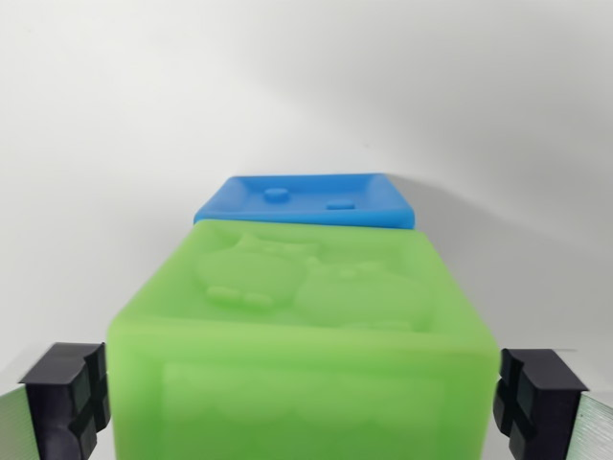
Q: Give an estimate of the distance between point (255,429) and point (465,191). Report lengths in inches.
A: 5 in
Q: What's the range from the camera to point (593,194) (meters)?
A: 0.17 m
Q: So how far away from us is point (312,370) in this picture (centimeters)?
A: 7 cm
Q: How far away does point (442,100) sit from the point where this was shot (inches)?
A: 6 in
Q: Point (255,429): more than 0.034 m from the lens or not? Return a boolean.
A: true
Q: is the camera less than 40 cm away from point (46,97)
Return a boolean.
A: true
